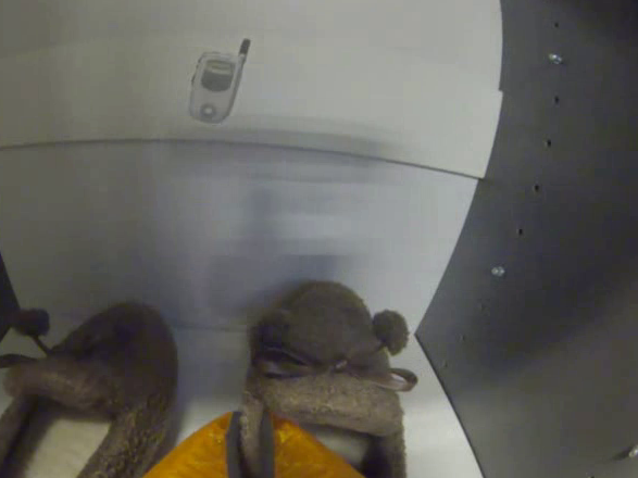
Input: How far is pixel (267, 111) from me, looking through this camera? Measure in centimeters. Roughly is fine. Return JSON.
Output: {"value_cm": 19}
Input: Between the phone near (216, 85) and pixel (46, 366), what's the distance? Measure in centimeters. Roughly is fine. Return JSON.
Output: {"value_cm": 18}
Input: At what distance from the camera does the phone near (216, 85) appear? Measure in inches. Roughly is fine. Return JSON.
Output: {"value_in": 7}
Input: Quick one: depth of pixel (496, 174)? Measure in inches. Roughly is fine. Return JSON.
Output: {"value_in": 9}
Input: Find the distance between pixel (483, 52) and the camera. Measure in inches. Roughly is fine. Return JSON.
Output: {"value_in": 7}
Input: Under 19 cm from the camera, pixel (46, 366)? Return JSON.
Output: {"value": true}
